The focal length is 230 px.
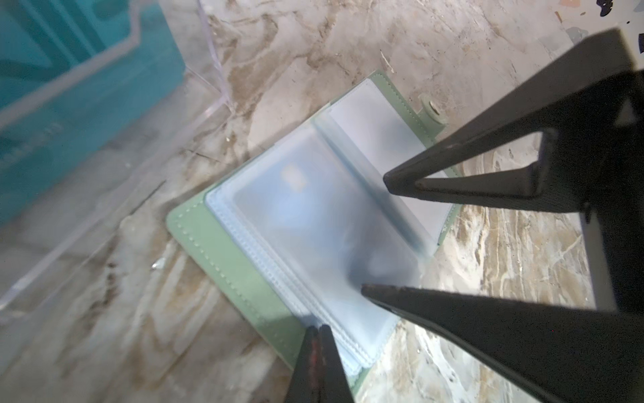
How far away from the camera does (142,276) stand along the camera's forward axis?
8.3cm

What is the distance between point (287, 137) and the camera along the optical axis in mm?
118

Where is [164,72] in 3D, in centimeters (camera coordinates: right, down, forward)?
(-6.2, -5.3, 9.2)

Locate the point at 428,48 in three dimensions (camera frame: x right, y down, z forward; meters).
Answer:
(0.099, -0.136, 0.202)

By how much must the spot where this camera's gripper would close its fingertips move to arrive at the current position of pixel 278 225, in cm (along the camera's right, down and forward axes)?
(-1.6, -4.5, 0.6)

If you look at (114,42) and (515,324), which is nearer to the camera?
(515,324)

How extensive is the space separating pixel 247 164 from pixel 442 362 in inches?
5.60

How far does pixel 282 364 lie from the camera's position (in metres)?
0.093

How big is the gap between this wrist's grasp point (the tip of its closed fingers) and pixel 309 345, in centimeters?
1.4

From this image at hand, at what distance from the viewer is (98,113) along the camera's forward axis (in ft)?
0.254

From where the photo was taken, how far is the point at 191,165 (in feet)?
0.327

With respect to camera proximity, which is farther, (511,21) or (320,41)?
(511,21)

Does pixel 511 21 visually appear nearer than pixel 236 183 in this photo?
No

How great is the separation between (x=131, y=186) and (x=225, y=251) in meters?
0.043

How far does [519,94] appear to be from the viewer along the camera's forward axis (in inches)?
3.04

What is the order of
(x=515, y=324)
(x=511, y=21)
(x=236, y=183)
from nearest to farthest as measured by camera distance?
(x=515, y=324) → (x=236, y=183) → (x=511, y=21)

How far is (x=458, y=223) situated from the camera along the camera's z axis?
0.158 metres

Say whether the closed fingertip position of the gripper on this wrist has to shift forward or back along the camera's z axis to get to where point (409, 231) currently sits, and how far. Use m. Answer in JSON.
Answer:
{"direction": "forward", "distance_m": 0.037}

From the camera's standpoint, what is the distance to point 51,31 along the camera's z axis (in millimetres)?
62

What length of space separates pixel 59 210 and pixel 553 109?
0.162 meters

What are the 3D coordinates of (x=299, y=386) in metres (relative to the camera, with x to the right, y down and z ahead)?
(-0.005, 0.047, 0.065)

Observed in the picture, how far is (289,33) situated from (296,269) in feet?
0.442

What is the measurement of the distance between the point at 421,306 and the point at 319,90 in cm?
12.3

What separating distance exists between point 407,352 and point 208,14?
0.198 metres

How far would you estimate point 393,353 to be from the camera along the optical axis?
0.376 feet

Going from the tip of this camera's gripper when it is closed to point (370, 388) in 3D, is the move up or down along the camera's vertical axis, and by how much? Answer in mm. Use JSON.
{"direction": "down", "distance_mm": 26}

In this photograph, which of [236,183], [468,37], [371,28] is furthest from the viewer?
[468,37]
